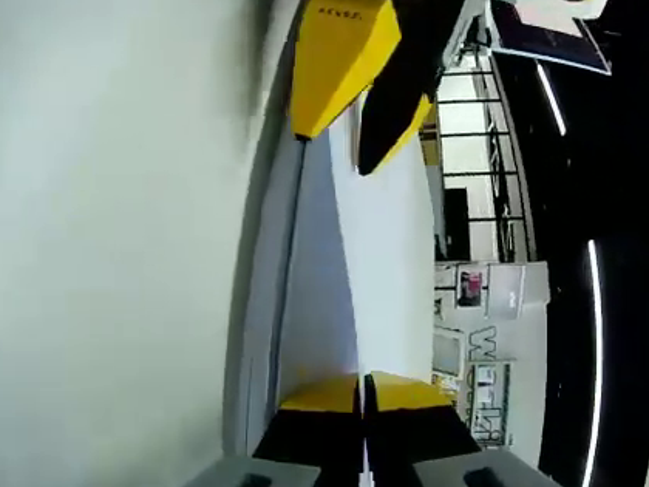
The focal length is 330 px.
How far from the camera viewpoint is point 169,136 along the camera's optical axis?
7.1 centimetres

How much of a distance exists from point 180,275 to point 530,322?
562.4 centimetres

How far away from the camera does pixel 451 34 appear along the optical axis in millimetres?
120

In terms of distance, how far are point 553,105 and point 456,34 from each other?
4858mm

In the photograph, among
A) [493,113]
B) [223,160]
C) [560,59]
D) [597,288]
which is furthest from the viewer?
[493,113]

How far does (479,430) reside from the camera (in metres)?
4.124

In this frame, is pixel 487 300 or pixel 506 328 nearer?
pixel 487 300

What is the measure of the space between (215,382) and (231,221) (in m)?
0.048

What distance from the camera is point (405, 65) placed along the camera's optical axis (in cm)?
12.9

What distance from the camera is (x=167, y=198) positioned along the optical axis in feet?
0.237

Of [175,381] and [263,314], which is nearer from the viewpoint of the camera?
[175,381]

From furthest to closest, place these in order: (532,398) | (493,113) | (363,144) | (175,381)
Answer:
(493,113)
(532,398)
(363,144)
(175,381)

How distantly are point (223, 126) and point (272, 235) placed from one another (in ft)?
0.122

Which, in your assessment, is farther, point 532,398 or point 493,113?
point 493,113

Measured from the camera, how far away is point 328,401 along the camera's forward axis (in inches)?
3.55

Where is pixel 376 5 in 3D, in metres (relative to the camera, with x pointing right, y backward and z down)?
(0.013, -0.073, -0.067)

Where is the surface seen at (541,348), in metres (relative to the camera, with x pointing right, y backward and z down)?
(3.419, -4.187, 1.737)

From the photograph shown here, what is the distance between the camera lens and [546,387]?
3.946 meters

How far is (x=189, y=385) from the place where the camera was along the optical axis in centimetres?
7.4

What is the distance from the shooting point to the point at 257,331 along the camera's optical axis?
3.58 inches

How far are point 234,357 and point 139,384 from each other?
36 mm

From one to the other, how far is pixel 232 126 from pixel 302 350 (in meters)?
0.073

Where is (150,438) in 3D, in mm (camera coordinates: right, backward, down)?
(-42, -59, 45)
